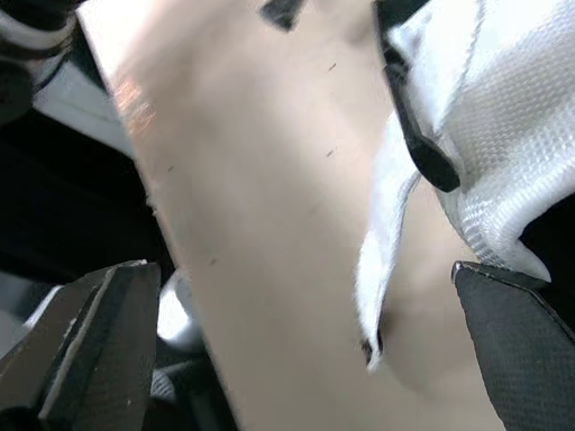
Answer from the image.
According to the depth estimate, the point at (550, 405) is 69 millimeters from the camera.
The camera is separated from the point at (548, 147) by 80 millimeters.
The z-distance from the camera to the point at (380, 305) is 130 millimeters.
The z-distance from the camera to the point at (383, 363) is 134 millimeters.
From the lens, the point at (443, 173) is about 90 millimeters away.
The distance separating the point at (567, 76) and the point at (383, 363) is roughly 90 millimeters.
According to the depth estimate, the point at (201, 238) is 203 millimeters from the camera.
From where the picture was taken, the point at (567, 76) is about 83 millimeters away.
